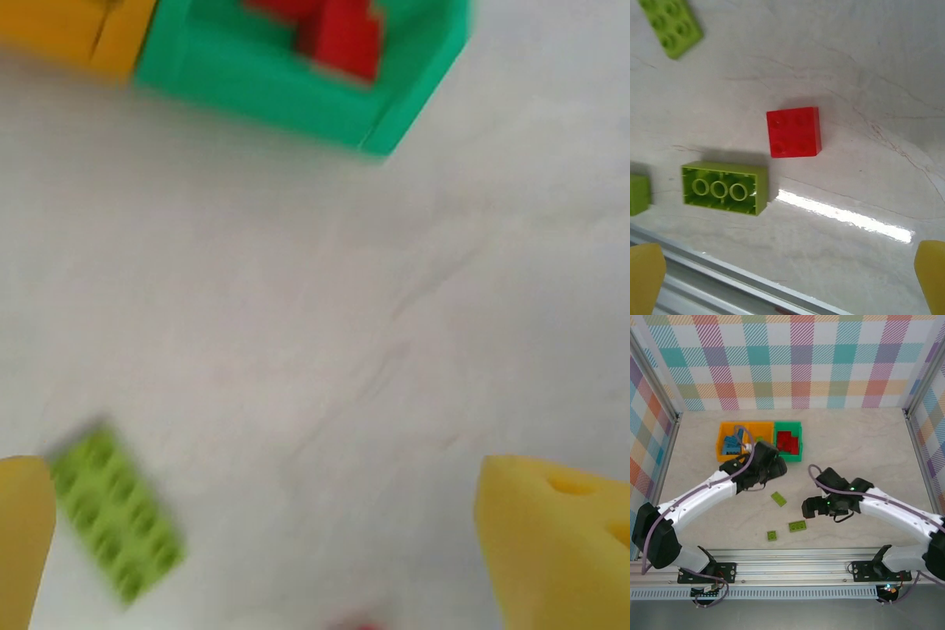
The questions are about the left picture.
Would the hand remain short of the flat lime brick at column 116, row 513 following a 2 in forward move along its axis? yes
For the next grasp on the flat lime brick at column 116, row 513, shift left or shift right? left
